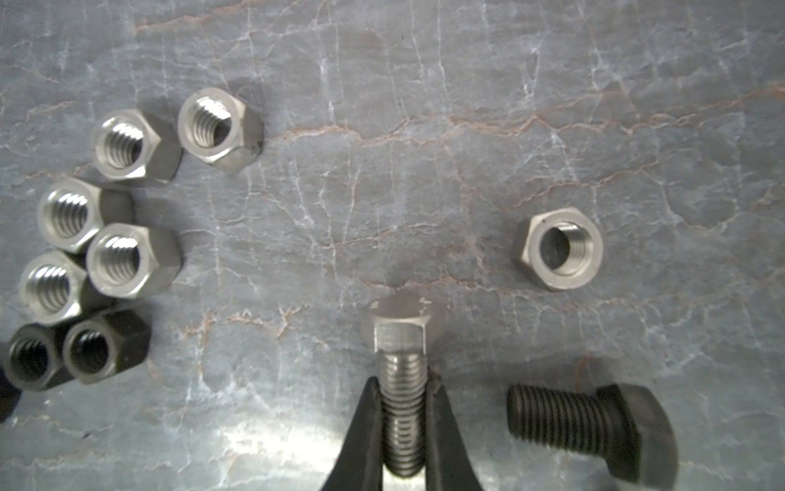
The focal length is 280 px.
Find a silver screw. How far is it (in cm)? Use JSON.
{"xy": [404, 319], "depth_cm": 7.6}
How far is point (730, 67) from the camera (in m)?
0.098
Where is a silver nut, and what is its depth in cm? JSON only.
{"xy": [219, 128], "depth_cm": 10.5}
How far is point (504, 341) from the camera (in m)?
0.099
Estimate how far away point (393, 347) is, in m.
0.077
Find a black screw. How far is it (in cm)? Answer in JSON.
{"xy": [614, 425], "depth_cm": 8.0}
